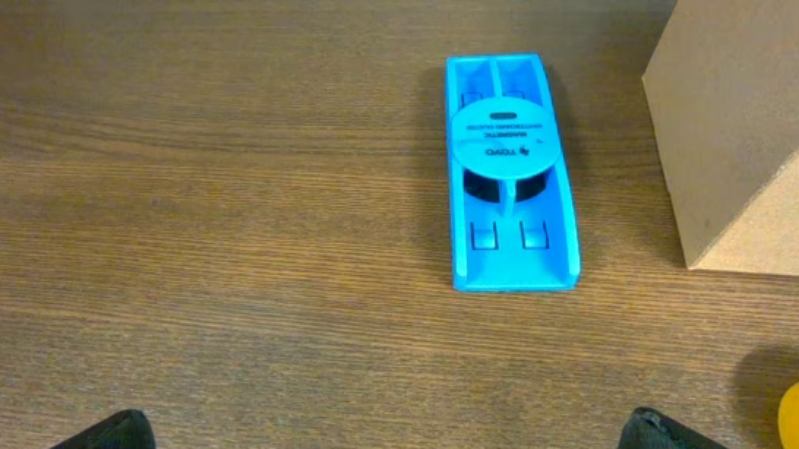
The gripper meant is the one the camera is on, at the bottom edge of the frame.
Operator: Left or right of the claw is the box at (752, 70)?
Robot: I'd say right.
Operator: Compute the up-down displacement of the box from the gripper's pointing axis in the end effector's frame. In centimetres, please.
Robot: Move 6.0 cm up.
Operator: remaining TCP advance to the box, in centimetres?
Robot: That'd be 11.5 cm.
